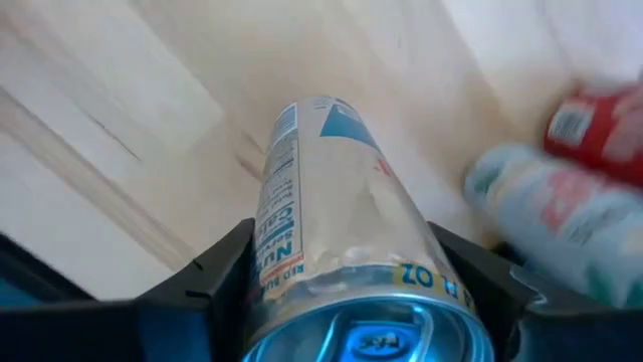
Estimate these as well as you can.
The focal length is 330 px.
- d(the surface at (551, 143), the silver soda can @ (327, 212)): 209mm.
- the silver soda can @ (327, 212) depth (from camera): 77mm.
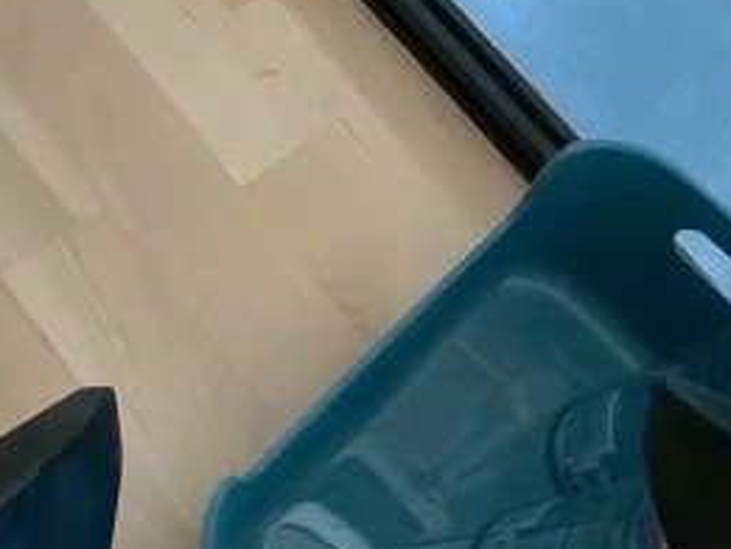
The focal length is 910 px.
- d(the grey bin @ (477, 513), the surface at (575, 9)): 1360mm.
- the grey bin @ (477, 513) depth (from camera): 330mm.
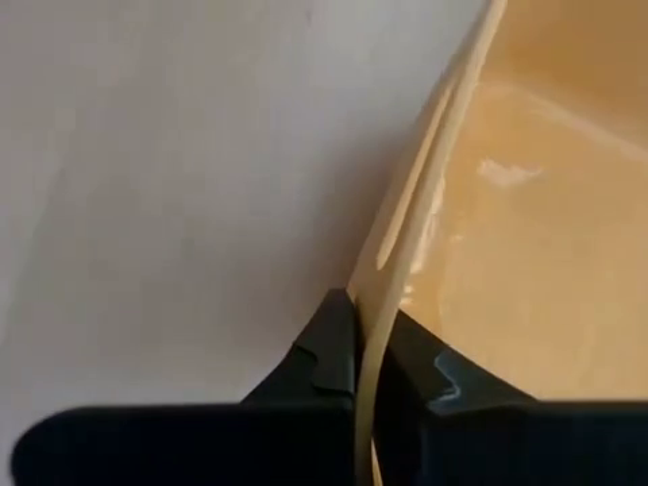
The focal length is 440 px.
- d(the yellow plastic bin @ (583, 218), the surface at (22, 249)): 203mm.
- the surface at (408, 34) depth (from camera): 178mm.
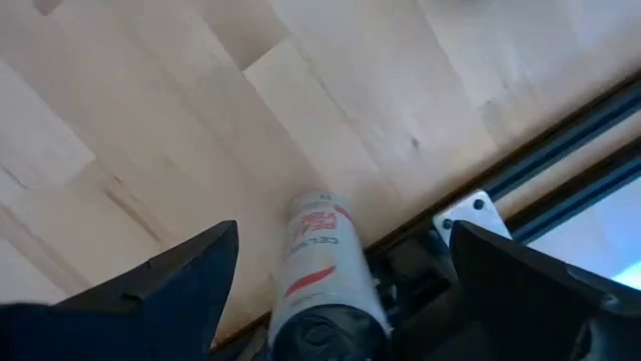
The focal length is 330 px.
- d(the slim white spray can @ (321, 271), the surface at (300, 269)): 12mm.
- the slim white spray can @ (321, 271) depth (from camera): 168mm.
